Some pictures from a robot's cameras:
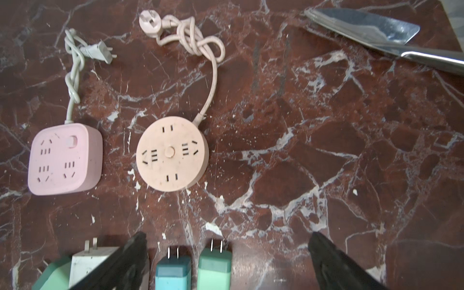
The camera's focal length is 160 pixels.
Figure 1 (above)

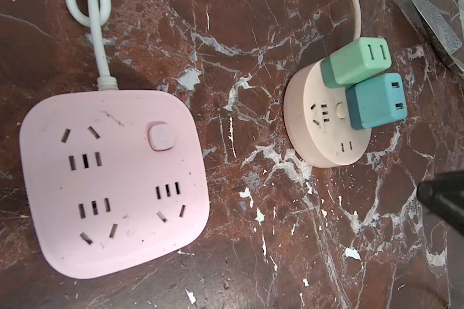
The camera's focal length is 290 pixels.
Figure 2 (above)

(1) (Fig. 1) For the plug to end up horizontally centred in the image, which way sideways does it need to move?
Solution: right
